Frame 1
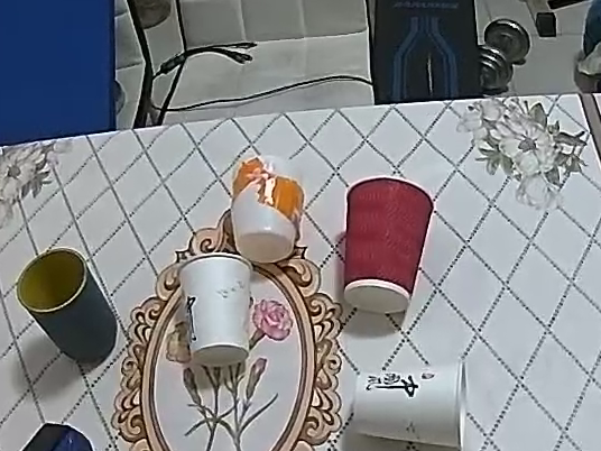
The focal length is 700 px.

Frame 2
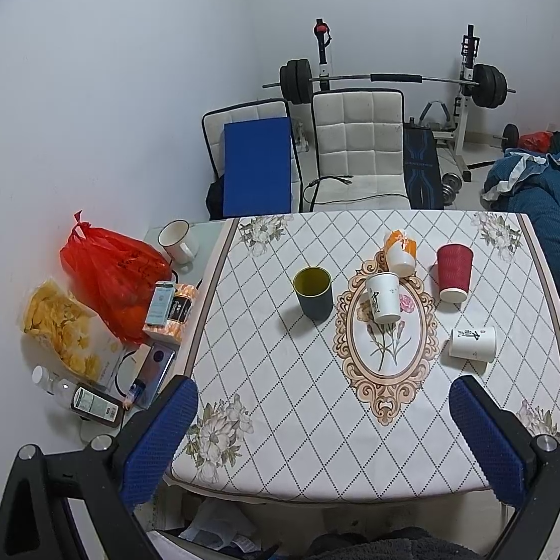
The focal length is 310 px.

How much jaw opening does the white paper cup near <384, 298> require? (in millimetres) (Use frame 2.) approximately 62 mm
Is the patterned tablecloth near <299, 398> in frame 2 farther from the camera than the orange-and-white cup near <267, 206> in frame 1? no
